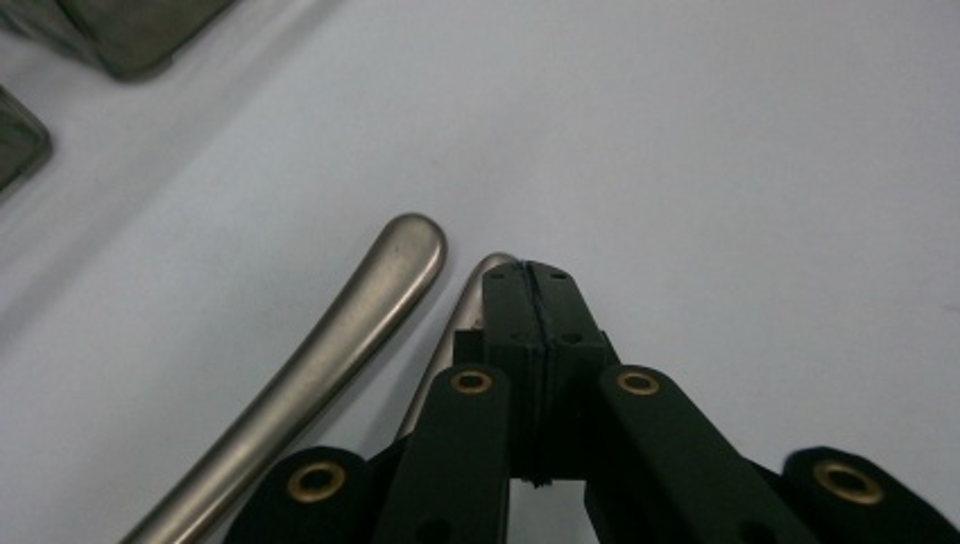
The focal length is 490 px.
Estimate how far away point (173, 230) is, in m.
0.13
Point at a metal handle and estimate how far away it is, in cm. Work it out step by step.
Pixel: (401, 266)
Edges: (274, 378), (317, 414)
Span in pixels = √((317 − 274)² + (414 − 378)²) = 56 px
True span ≈ 1.3 cm
Depth = focal length × true span ÷ span in pixels = 490 × 1.3 ÷ 56 = 11.4 cm
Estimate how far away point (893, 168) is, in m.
0.15
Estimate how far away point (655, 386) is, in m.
0.07
